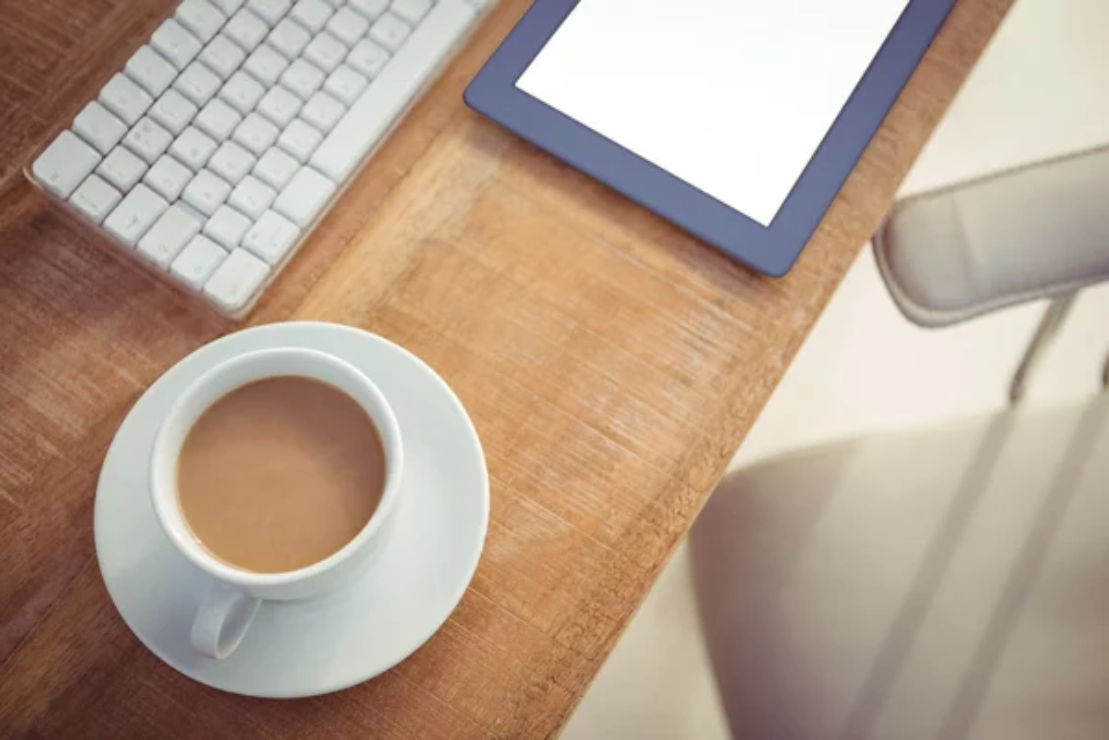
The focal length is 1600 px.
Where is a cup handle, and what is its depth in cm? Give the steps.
Position in the image: (222, 620)
Opposite edges: (202, 653), (241, 591)
Apparent size = √((241 - 202)² + (653 - 591)²) = 73 px
Physical size ≈ 2.7 cm
Distance = focal length · physical size / apparent size = 1600 · 2.7 / 73 = 59.2 cm
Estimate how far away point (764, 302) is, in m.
0.690
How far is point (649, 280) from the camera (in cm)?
69.2
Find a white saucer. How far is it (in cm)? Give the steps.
Position in the image: (324, 620)
Opposite edges: (113, 598), (487, 476)
Apparent size = √((487 - 113)² + (598 - 476)²) = 393 px
Physical size ≈ 15.7 cm
Distance = focal length · physical size / apparent size = 1600 · 15.7 / 393 = 63.9 cm
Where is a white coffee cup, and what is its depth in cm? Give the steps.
Position in the image: (250, 585)
Opposite edges: (220, 655), (309, 352)
Apparent size = √((309 - 220)² + (655 - 352)²) = 316 px
Physical size ≈ 11.8 cm
Distance = focal length · physical size / apparent size = 1600 · 11.8 / 316 = 59.7 cm
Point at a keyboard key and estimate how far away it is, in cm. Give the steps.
Position in the image: (65, 163)
Opposite edges: (43, 184), (87, 145)
Apparent size = √((87 - 43)² + (184 - 145)²) = 59 px
Physical size ≈ 2.5 cm
Distance = focal length · physical size / apparent size = 1600 · 2.5 / 59 = 67.8 cm
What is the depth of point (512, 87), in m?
0.701
